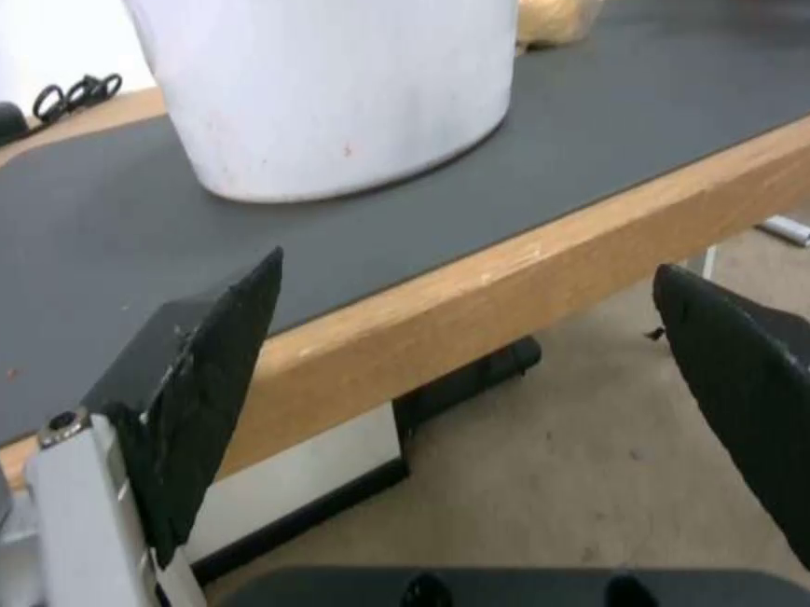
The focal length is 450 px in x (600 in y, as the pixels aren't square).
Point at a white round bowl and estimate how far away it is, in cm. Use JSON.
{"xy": [321, 56], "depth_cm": 17.6}
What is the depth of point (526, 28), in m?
0.386
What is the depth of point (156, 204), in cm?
24.3
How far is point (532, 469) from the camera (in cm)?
104.8
